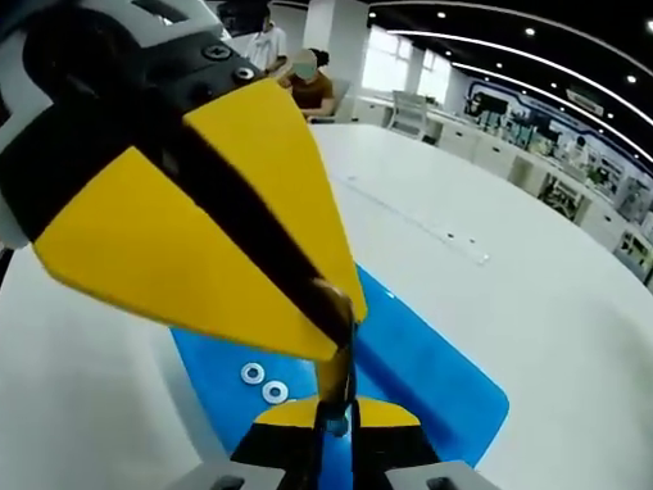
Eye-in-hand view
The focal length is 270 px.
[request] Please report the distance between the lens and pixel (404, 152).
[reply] Somewhere near 738 millimeters.
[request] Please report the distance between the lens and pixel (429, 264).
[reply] Somewhere near 299 millimeters.
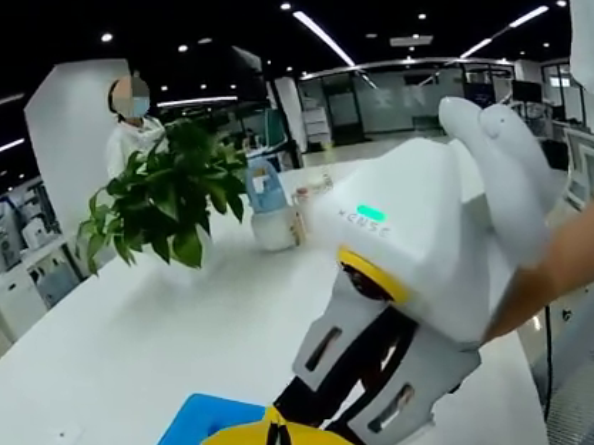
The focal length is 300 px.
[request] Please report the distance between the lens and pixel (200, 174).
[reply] Somewhere near 546 millimeters.
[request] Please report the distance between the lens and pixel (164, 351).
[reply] Somewhere near 433 millimeters.
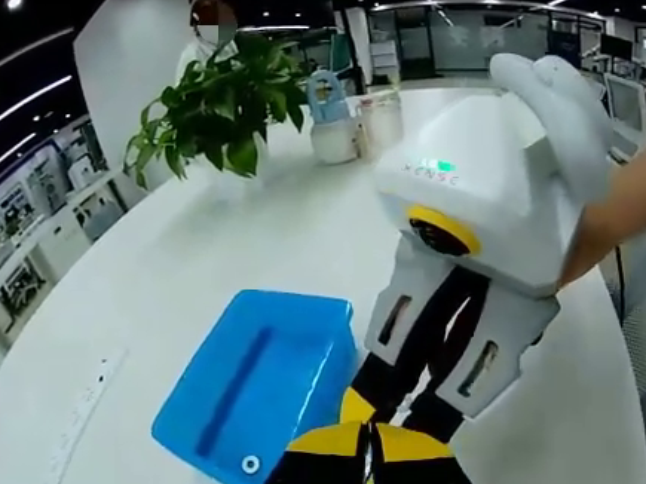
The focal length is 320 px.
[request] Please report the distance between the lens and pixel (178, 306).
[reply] Somewhere near 413 millimeters.
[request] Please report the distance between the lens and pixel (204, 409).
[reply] Somewhere near 239 millimeters.
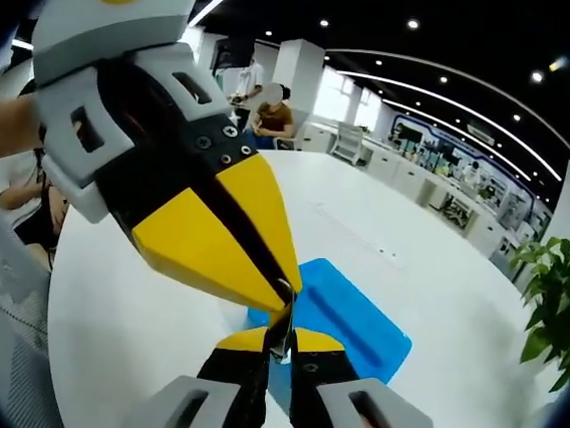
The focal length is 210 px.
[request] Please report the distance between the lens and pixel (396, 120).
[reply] Somewhere near 5314 millimeters.
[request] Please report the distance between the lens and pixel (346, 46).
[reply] Somewhere near 3240 millimeters.
